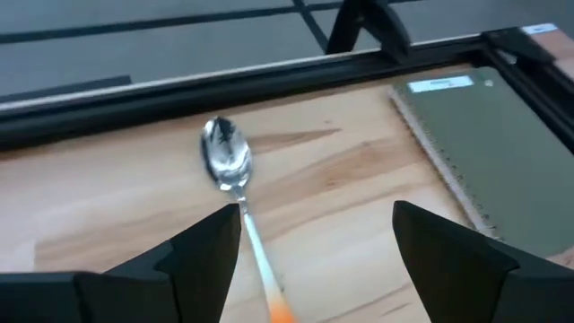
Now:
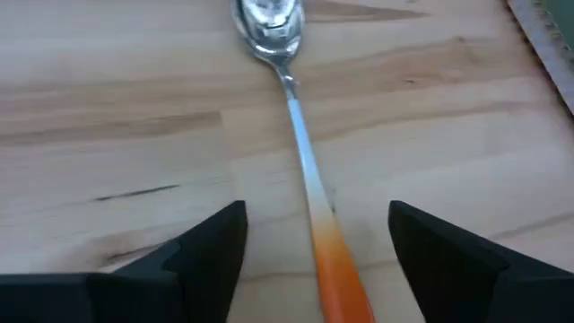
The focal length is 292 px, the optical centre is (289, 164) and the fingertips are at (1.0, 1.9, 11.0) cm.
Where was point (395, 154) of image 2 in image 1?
[324, 240]
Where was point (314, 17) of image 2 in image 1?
[260, 148]
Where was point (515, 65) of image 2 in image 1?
[408, 155]
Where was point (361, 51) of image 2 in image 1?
[295, 167]
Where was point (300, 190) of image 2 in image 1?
[258, 279]
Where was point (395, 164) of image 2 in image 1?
[325, 248]
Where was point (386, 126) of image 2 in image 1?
[315, 220]
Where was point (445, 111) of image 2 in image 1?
[357, 200]
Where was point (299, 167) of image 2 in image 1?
[255, 263]
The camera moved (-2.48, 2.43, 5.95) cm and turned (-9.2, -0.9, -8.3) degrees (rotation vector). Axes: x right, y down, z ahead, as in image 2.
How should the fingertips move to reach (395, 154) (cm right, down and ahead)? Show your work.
Match in image 1: (324, 240)
Lens distortion: small
Without the rotation = (324, 240) rotated by (9.2, 0.9, 8.3) degrees = (320, 196)
Disparity in x = 320 - 395 = -75 px
Pixels from centre = 320 - 289 = 31 px
Depth = (focal length * move right - pixels from centre * move ahead) / disparity = (292 * (-2.48) - 31 * 5.95) / (-75) = (-724.16 - 184.45) / (-75) = -908.61 / (-75) = 12.1 cm
Right of the camera = (x - centre x) * depth / focal length = (395 - 289) * 12.1 / 292 = 4.4 cm
Down from the camera = (y - centre y) * depth / focal length = (154 - 164) * 12.1 / 292 = -0.4 cm
Offset = (right, down, depth) - fingertips = (4.4, -0.4, 12.1) - (1.0, 1.9, 11.0) = (3.4, -2.3, 1.1) cm
Between the fingers? no
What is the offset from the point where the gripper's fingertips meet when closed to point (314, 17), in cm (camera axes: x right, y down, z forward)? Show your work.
Match in image 1: (260, 148)
Lens distortion: small
Without the rotation = (260, 148) rotated by (9.2, 0.9, 8.3) degrees = (270, 97)
Disparity in y = 97 - 17 = 80 px
Pixels from centre = 97 - 164 = -67 px
Depth = (focal length * move down - pixels from centre * move ahead) / disparity = (292 * 2.43 - (-67) * 5.95) / 80 = (709.56 - (-398.65)) / 80 = 1108.21 / 80 = 13.9 cm
Right of the camera = (x - centre x) * depth / focal length = (314 - 289) * 13.9 / 292 = 1.2 cm
Down from the camera = (y - centre y) * depth / focal length = (17 - 164) * 13.9 / 292 = -7.0 cm
Offset = (right, down, depth) - fingertips = (1.2, -7.0, 13.9) - (1.0, 1.9, 11.0) = (0.2, -8.9, 2.9) cm
Between the fingers? no
